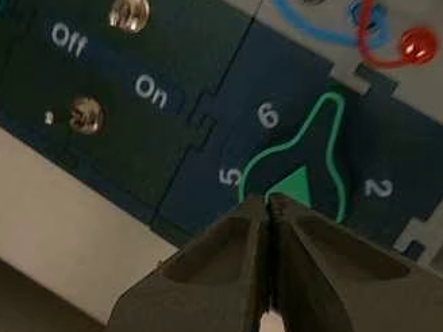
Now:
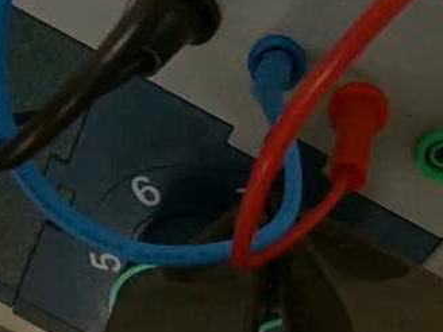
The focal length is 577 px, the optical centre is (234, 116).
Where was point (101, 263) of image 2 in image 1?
[227, 178]
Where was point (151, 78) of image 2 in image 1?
[282, 30]
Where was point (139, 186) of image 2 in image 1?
[263, 112]
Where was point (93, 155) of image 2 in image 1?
[234, 89]
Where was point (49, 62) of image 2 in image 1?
[213, 22]
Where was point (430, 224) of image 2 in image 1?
out of view
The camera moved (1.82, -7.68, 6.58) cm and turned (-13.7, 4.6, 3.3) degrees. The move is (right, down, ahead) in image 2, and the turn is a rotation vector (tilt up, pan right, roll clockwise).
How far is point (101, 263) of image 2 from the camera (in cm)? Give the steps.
Match in image 1: (227, 178)
Lens distortion: small
Without the rotation = (227, 178) rotated by (13.7, -4.6, -3.3) degrees = (180, 41)
Parallax in y = 41 - 263 = -222 px
Pixels from centre = 41 - 116 = -75 px
Depth = (focal length · move down - pixels from centre · move ahead) / parallax = (577 · (-7.68) - (-75) · 6.58) / (-222) = (-4431.36 - (-493.5)) / (-222) = -3937.86 / (-222) = 17.7 cm
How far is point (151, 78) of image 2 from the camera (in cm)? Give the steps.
Match in image 1: (282, 30)
Lens distortion: small
Without the rotation = (282, 30) rotated by (13.7, -4.6, -3.3) degrees = (228, -120)
Parallax in y = -120 - 78 = -198 px
Pixels from centre = -120 - 116 = -236 px
Depth = (focal length · move down - pixels from centre · move ahead) / parallax = (577 · (-7.68) - (-236) · 6.58) / (-198) = (-4431.36 - (-1552.88)) / (-198) = -2878.48 / (-198) = 14.5 cm
